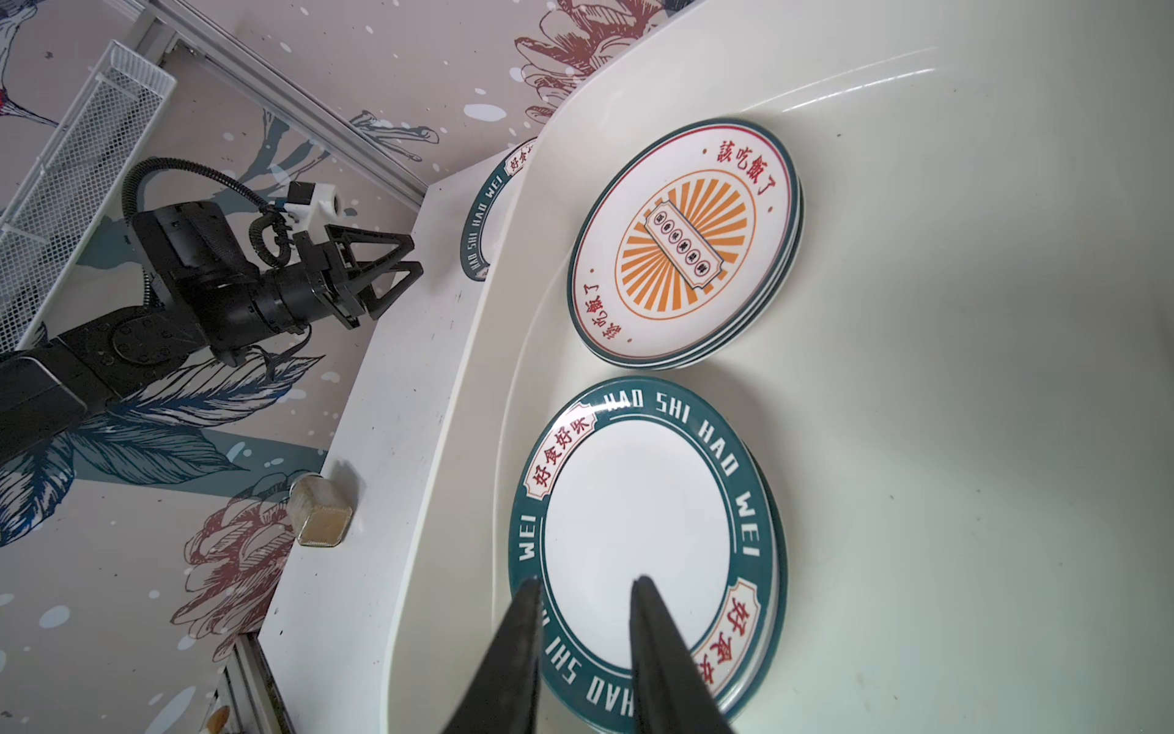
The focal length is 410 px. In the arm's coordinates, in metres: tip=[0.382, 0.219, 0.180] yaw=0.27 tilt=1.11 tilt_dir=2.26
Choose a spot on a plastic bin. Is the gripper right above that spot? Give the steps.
Plastic bin: at (954, 380)
Where the gripper would land: (770, 602)
Gap right in the picture ≈ 0.092 m
Gap up in the picture ≈ 0.086 m
Picture right, in the arm's axes = (cos(yaw), sin(yaw)) = (cos(0.27), sin(0.27)) = (0.964, 0.267)
Picture up, in the arm's axes = (-sin(yaw), cos(yaw)) = (-0.267, 0.964)
Move = gap right * picture right + gap up * picture up = 0.092 * (0.964, 0.267) + 0.086 * (-0.267, 0.964) = (0.066, 0.107) m
Target = tip + move = (0.382, 0.219) + (0.066, 0.107) = (0.448, 0.326) m
Distance to move = sqrt(0.066^2 + 0.107^2) = 0.126 m
Lined up (within 0.02 m)? 0.126 >= 0.02, so no
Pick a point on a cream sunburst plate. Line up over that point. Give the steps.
Cream sunburst plate: at (686, 244)
Where the gripper would land: (770, 602)
Gap right in the picture ≈ -0.018 m
Gap up in the picture ≈ 0.212 m
Picture right, in the arm's axes = (cos(yaw), sin(yaw)) = (cos(0.27), sin(0.27)) = (0.964, 0.267)
Picture up, in the arm's axes = (-sin(yaw), cos(yaw)) = (-0.267, 0.964)
Move = gap right * picture right + gap up * picture up = -0.018 * (0.964, 0.267) + 0.212 * (-0.267, 0.964) = (-0.074, 0.200) m
Target = tip + move = (0.382, 0.219) + (-0.074, 0.200) = (0.308, 0.419) m
Distance to move = sqrt((-0.074)^2 + 0.200^2) = 0.213 m
Already lined up (within 0.02 m)? 0.213 >= 0.02, so no
